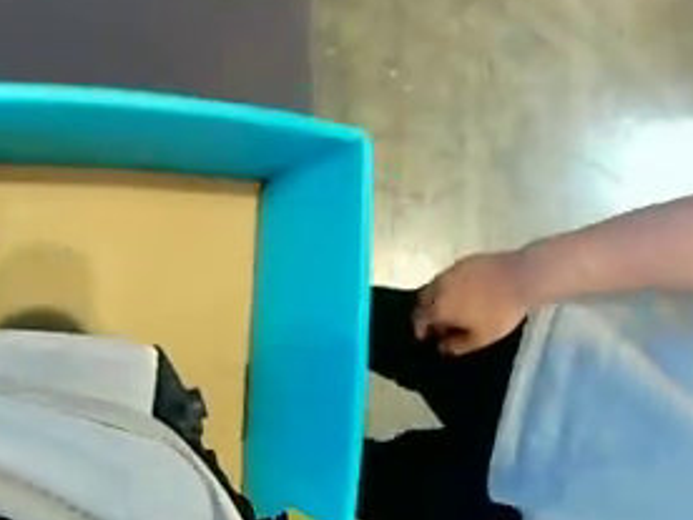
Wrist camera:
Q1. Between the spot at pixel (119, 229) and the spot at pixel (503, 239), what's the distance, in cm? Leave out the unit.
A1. 159.3

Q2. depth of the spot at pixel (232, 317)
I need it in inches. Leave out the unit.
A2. 15.6

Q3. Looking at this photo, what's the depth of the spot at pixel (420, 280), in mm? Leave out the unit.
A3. 1563

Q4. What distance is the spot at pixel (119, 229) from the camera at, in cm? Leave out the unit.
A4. 35.2

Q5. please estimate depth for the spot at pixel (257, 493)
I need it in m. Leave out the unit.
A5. 0.378

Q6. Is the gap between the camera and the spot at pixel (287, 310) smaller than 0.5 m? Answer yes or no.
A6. yes

